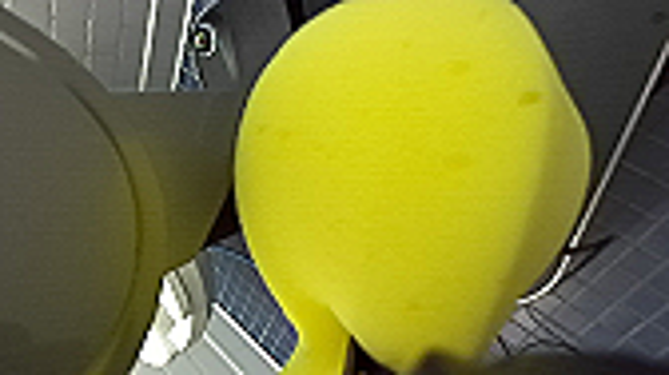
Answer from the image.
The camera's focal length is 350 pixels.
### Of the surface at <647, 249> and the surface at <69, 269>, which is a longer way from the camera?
surface at <647, 249>

